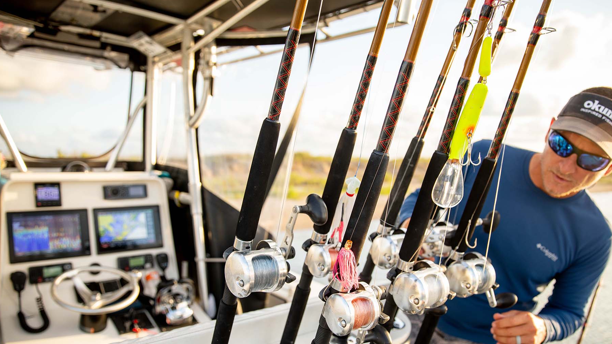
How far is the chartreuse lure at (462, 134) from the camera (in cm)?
83.6
